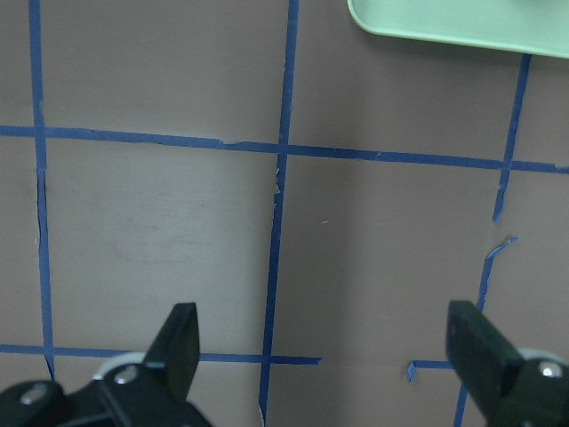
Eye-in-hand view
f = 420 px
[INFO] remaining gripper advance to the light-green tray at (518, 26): 29.8 centimetres
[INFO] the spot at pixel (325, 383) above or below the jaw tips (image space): Below
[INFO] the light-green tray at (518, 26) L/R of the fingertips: Right
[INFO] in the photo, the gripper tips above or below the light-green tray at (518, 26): Below
